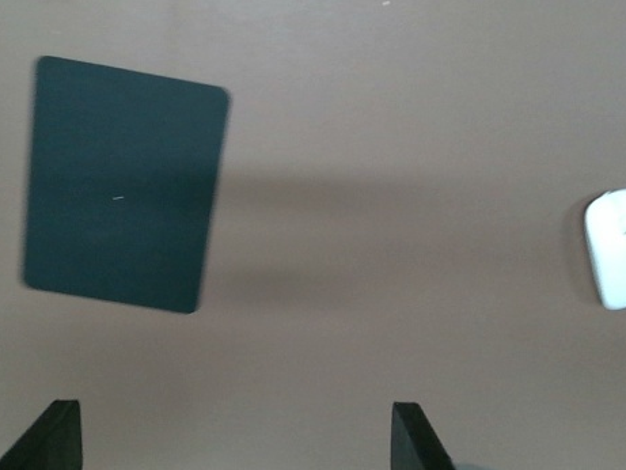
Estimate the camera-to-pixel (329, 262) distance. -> about 0.483 m
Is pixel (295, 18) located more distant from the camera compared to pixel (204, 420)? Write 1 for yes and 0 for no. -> 0
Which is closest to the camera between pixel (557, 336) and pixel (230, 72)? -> pixel (230, 72)
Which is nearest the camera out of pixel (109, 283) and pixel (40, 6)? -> pixel (40, 6)
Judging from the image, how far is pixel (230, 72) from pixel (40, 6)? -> about 0.160 m
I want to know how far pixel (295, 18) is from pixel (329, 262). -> about 0.212 m
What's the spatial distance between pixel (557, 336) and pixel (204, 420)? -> about 0.352 m
